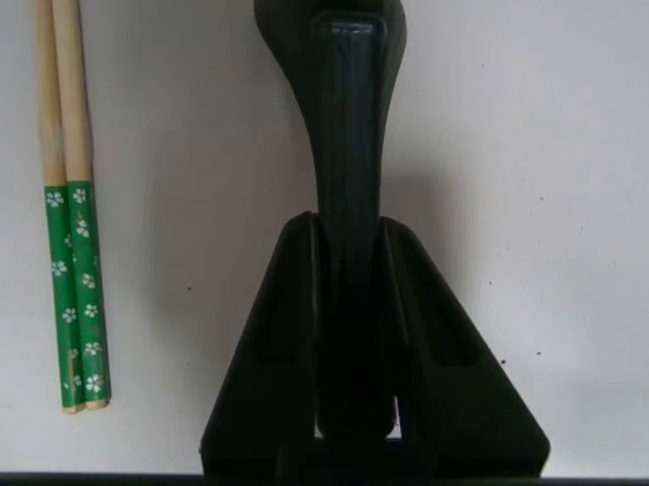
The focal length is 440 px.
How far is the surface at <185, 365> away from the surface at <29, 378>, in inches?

2.0 inches

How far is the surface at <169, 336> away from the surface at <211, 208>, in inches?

1.8 inches

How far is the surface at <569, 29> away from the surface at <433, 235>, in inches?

3.4 inches

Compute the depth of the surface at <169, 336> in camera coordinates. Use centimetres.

14.7 centimetres

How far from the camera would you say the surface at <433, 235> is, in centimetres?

15.2 centimetres

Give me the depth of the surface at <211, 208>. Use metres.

0.146 metres

